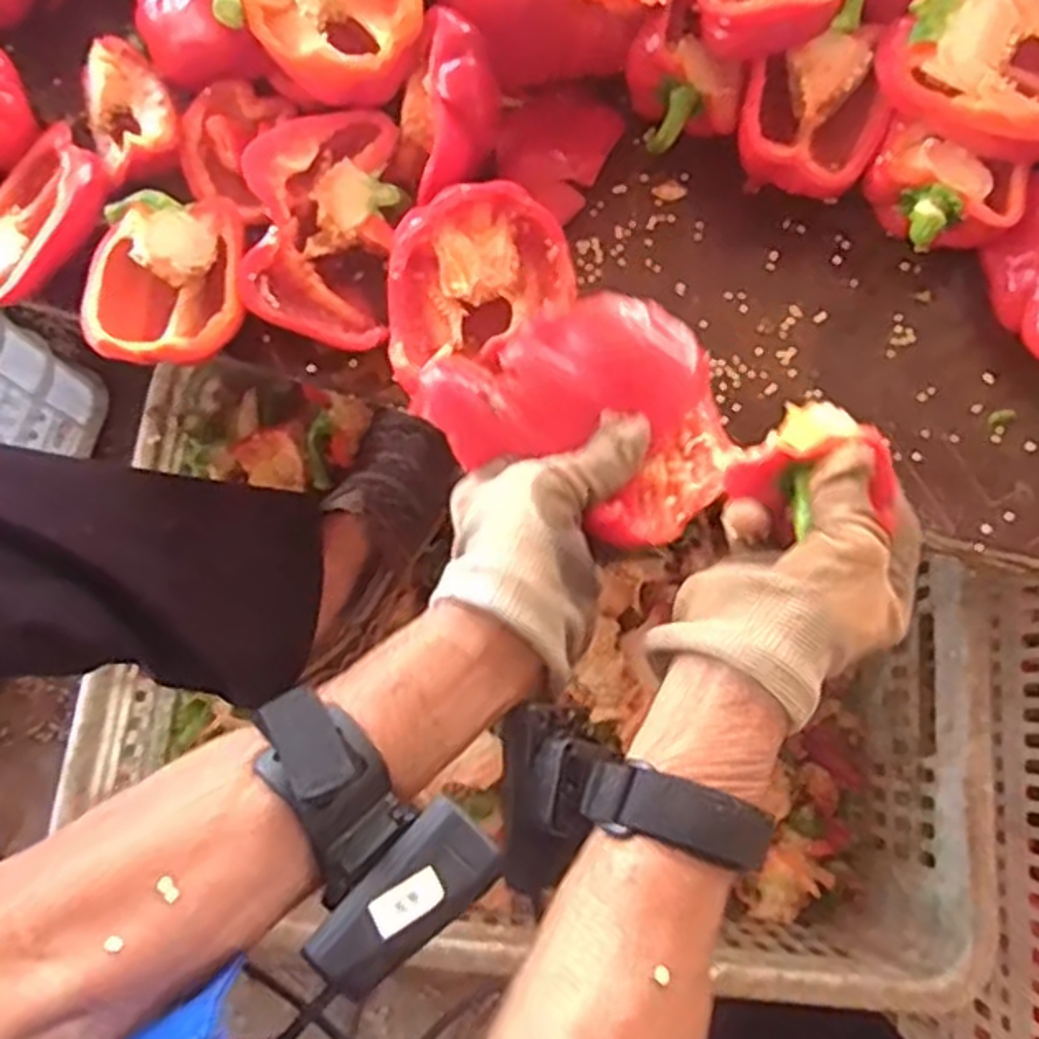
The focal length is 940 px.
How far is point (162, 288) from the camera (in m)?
0.481
